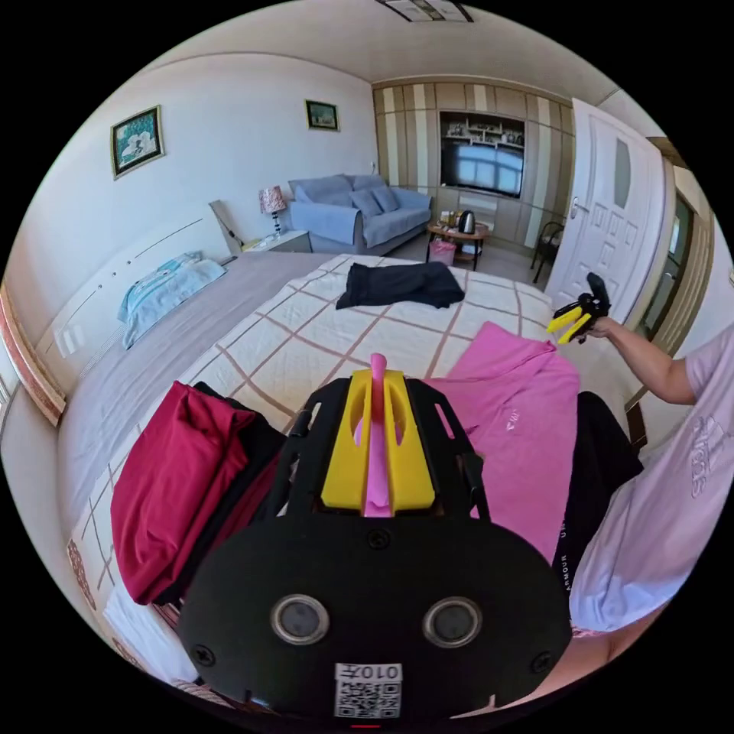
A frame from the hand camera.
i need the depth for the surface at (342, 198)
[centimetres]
About 191.5 centimetres
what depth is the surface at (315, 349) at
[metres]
About 0.517 metres
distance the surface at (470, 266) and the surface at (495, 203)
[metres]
About 1.453 metres
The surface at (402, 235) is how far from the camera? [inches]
About 84.8 inches
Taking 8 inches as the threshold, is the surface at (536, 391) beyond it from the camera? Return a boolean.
True
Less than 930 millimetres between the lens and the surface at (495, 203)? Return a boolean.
False
